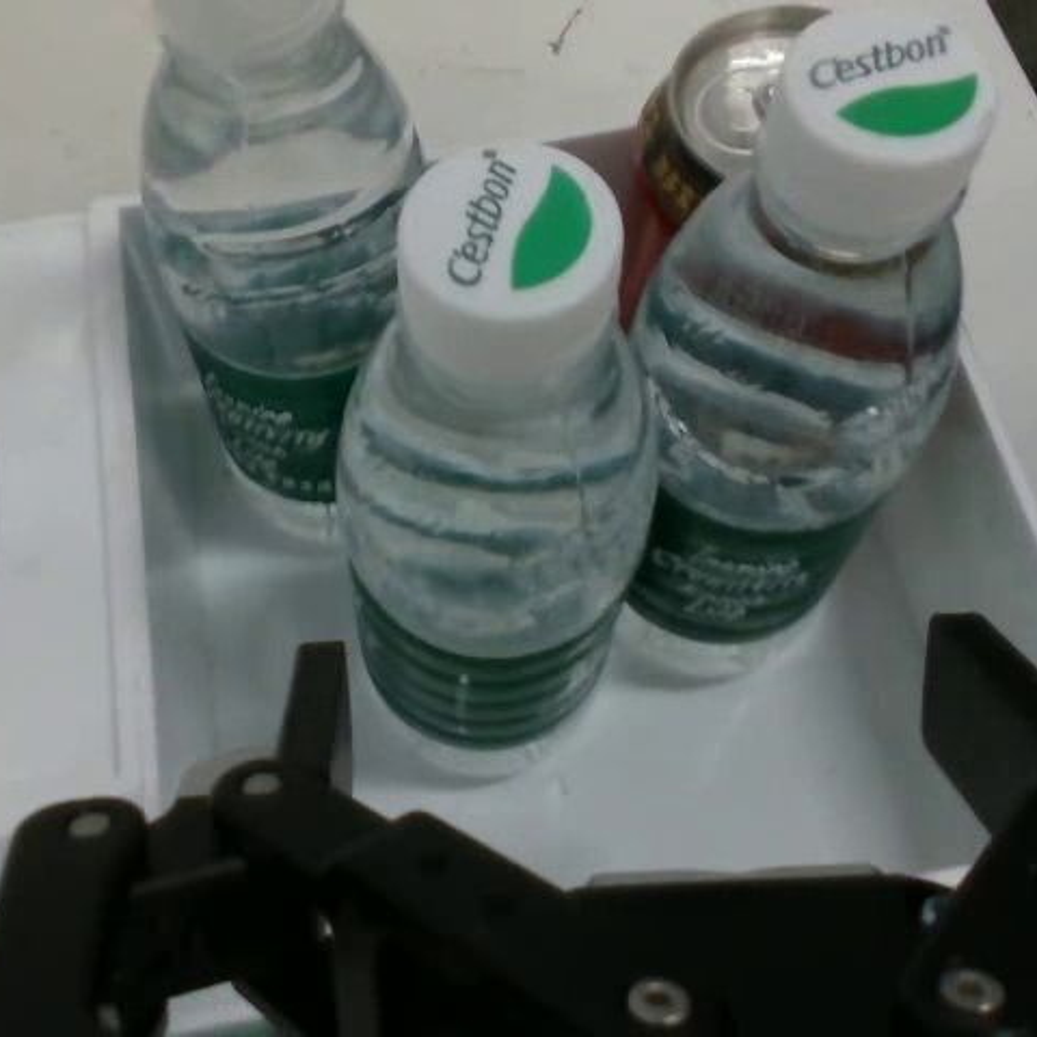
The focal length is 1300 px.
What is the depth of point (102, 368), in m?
0.31
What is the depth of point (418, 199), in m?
0.18
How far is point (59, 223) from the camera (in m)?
0.33
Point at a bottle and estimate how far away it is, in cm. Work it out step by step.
Pixel: (798, 318)
Endpoints: (662, 266), (934, 422)
Size in the image = √((934 − 662)² + (422 − 266)²) = 314 px
Physical size ≈ 5.7 cm
Distance = focal length × physical size / size in the image = 1300 × 5.7 / 314 = 23.6 cm
